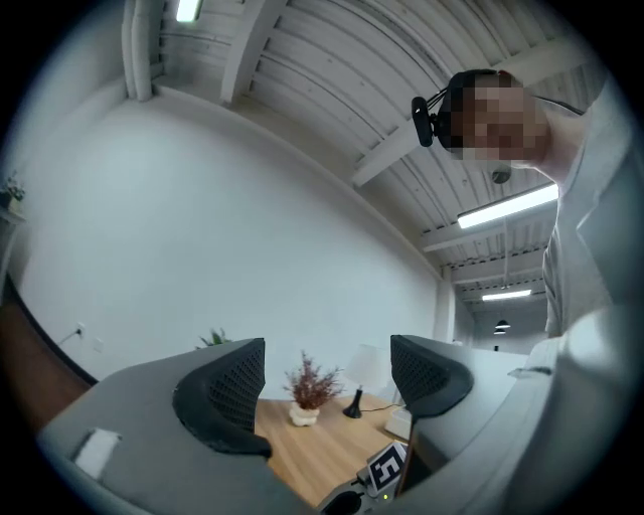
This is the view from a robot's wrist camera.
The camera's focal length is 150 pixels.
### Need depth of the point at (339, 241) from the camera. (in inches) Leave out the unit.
62.9

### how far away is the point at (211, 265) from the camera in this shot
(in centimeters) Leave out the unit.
94.1

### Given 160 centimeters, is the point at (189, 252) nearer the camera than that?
yes

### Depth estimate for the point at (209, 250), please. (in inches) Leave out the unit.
37.3

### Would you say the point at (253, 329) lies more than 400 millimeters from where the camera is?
yes

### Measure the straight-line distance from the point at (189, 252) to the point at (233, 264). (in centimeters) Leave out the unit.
33.2

